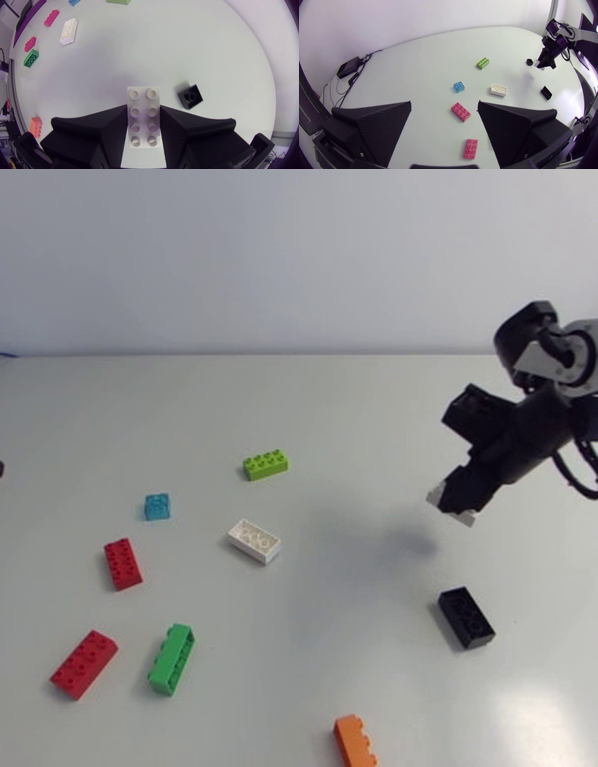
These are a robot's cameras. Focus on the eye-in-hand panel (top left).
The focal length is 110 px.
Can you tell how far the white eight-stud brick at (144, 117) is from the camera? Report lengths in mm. 102 mm
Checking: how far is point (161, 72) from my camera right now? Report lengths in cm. 18.9 cm
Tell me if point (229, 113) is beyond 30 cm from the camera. no
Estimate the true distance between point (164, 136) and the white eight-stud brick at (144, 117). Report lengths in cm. 2.9 cm
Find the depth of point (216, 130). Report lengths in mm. 39 mm
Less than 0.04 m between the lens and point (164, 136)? no
